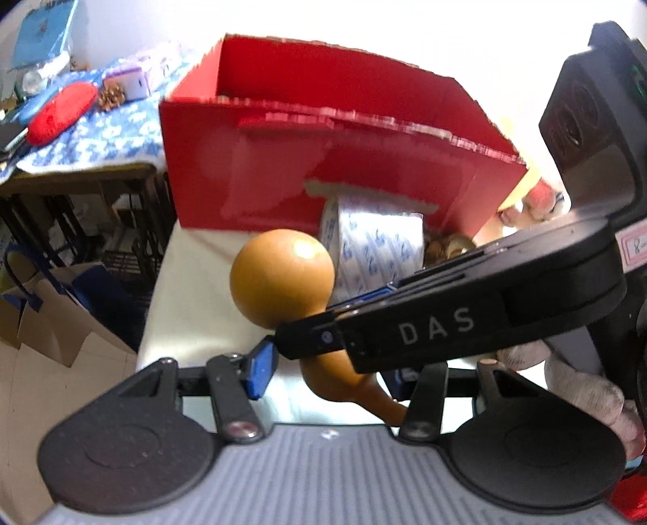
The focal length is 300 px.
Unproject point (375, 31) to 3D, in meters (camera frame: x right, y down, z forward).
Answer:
(0.102, -0.575, 0.557)

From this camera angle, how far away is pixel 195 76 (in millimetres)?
198

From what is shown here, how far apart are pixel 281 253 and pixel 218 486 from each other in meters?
0.099

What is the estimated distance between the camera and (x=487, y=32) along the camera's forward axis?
0.522 metres

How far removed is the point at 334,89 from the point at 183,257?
0.857ft

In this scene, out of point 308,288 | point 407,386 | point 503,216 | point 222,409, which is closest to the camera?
point 222,409

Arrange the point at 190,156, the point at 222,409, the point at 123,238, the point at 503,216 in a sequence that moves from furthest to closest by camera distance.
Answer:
the point at 123,238 → the point at 503,216 → the point at 190,156 → the point at 222,409

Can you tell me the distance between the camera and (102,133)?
322mm

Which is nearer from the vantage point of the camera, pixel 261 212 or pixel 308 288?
pixel 308 288

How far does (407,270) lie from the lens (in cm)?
19.8

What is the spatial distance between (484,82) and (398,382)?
0.895m

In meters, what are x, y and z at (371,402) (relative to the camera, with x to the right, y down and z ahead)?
(0.018, 0.062, 0.128)

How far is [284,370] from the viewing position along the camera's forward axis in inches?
8.14

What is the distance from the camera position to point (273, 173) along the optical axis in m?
0.210

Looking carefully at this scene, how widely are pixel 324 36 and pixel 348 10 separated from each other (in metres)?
0.091

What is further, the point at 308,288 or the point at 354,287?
the point at 354,287

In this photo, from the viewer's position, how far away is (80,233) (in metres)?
0.814

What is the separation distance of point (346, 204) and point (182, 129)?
0.125 meters

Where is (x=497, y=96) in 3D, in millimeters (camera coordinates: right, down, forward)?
(486, -508, 686)

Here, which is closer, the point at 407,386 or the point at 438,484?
the point at 438,484

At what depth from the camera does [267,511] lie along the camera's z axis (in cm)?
3.8

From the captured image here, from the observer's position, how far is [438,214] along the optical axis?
0.854 ft

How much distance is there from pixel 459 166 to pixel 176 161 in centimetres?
21.5
